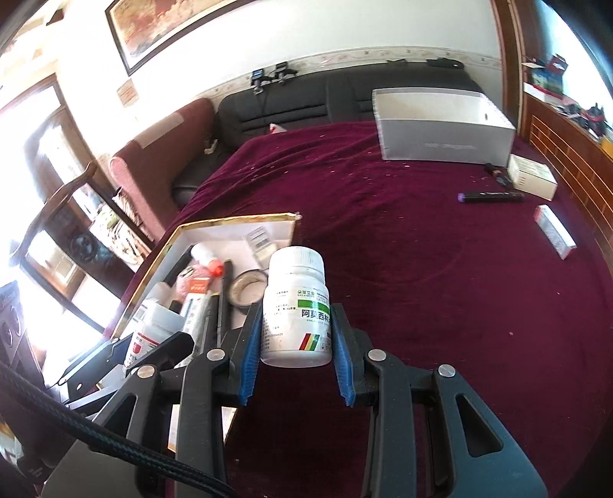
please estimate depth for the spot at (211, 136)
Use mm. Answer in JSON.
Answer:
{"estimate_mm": 1526}
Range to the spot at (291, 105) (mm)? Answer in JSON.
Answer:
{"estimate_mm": 1283}
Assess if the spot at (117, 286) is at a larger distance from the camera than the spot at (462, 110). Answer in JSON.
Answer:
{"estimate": true}
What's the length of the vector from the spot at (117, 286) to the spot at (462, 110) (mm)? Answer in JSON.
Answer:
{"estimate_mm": 1112}
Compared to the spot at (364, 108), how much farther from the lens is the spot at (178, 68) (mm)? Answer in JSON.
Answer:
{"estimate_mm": 184}
